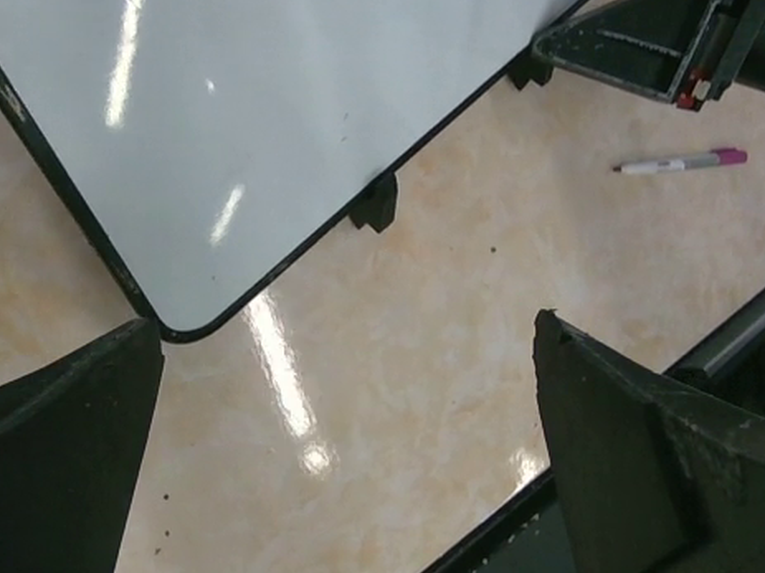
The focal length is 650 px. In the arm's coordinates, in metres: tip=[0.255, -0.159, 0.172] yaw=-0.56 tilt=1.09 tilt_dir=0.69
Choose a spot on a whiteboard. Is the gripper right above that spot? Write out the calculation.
Whiteboard: pixel (228, 33)
Going straight down, the gripper lands at: (183, 333)
Error right in the image: about -0.005 m, ignoring height (the point only appears right of the landing spot because of the viewpoint)
Error up in the image: about 0.101 m
Image right, in the arm's axes = (cos(yaw), sin(yaw)) = (cos(-0.56), sin(-0.56)) = (0.847, -0.531)
Image up, in the arm's axes = (-sin(yaw), cos(yaw)) = (0.531, 0.847)
Move = error right * image right + error up * image up = -0.005 * (0.847, -0.531) + 0.101 * (0.531, 0.847) = (0.049, 0.088) m
Goal = tip + move = (0.255, -0.159) + (0.049, 0.088) = (0.304, -0.071) m
Distance to move = sqrt(0.049^2 + 0.088^2) = 0.101 m
Lined up (within 0.02 m)? 0.101 >= 0.02, so no
